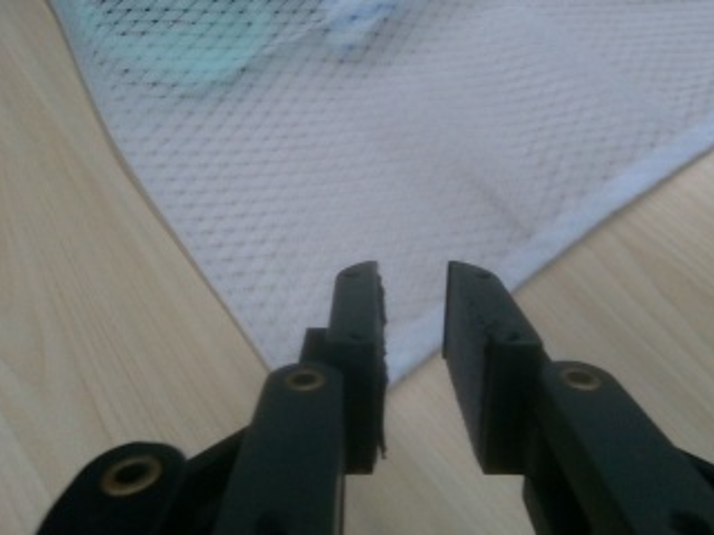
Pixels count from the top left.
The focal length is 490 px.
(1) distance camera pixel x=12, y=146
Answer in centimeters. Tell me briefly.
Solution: Pixel x=12, y=146 is at a depth of 20.0 centimeters.
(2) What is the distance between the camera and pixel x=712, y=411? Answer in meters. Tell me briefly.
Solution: From the lens, pixel x=712, y=411 is about 0.150 meters away.
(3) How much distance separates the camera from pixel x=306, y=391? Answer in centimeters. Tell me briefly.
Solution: The distance between the lens and pixel x=306, y=391 is 6.8 centimeters.
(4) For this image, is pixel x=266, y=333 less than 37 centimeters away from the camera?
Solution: yes
